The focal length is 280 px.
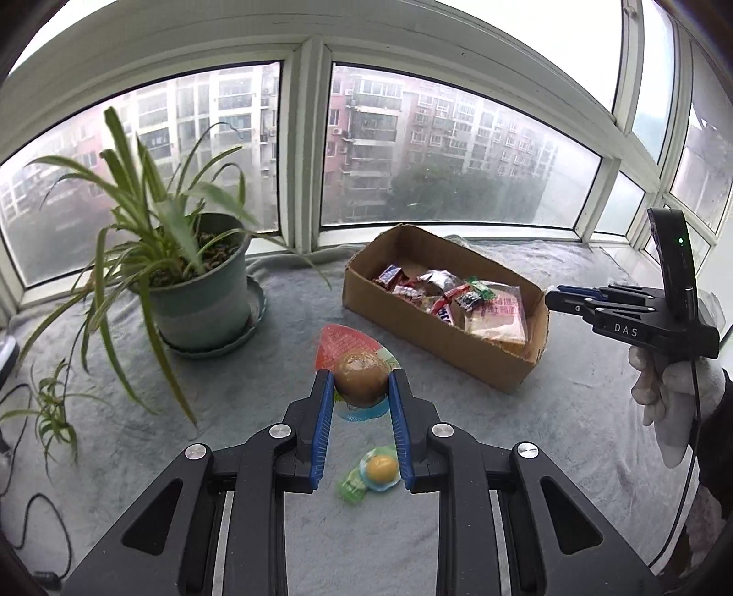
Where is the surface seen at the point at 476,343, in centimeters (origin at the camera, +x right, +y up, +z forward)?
(12.2, -4.1, 27.9)

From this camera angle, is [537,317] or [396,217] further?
[396,217]

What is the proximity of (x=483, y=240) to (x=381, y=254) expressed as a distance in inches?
11.40

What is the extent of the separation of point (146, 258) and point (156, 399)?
153mm

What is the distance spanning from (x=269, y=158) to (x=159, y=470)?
1.391 feet

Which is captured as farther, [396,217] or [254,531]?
[396,217]

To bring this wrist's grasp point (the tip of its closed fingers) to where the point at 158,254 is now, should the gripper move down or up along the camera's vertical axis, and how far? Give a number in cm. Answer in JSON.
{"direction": "up", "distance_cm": 8.1}

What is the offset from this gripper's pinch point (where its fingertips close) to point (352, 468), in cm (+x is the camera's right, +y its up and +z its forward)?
(-0.7, -11.4, 9.5)

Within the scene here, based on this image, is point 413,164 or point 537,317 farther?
point 413,164

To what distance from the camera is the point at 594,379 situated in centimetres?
31.9

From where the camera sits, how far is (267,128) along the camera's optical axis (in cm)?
33.2

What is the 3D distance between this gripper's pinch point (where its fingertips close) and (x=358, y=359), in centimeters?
1.2

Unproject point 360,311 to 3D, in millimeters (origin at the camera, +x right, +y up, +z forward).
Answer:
(-1, -9, 363)

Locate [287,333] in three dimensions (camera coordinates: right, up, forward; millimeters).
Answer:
(-90, -35, 333)

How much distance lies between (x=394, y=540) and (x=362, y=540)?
0.090 feet

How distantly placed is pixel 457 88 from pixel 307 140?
282mm

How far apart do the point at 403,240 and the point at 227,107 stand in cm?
34.9

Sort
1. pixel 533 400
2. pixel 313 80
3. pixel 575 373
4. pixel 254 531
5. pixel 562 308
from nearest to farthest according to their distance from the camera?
pixel 254 531, pixel 562 308, pixel 313 80, pixel 533 400, pixel 575 373

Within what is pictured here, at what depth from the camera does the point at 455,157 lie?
460mm

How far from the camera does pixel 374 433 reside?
25.4 cm

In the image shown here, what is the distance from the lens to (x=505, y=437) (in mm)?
255

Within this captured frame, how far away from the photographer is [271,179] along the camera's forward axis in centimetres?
39.4

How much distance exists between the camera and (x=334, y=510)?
194 millimetres

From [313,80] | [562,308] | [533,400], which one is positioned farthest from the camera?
[533,400]

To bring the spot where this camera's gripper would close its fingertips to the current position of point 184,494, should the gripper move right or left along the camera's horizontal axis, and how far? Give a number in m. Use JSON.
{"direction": "left", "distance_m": 0.043}

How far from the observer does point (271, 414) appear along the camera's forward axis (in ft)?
0.837

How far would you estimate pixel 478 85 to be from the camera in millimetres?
330
